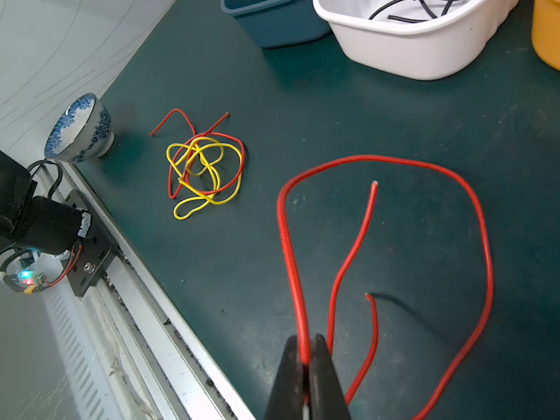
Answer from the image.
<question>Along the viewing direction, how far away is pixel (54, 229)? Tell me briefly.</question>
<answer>The distance from the camera to pixel (54, 229) is 15.0 in.</answer>
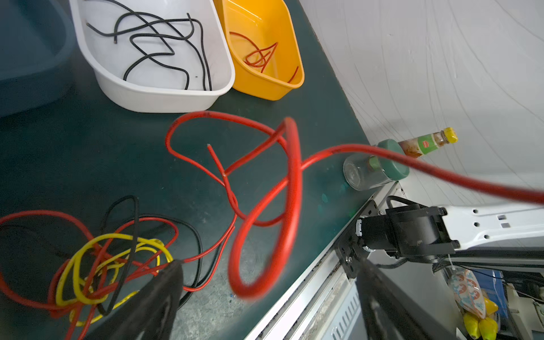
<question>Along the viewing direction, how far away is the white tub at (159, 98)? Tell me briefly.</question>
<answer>The distance from the camera to the white tub at (159, 98) is 8.5 in.</answer>
